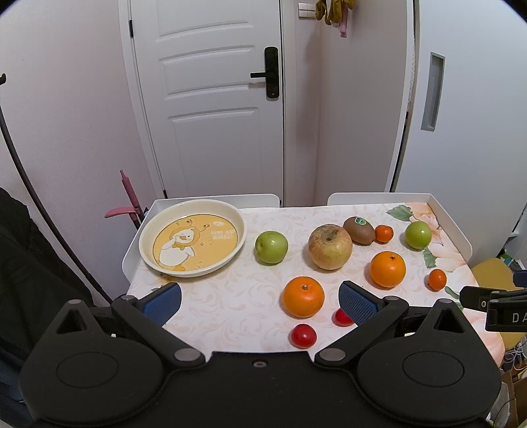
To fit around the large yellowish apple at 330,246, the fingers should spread 7 centimeters.
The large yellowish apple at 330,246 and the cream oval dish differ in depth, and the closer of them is the large yellowish apple.
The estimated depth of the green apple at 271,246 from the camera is 39 centimeters.
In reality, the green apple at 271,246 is 5 centimeters wide.
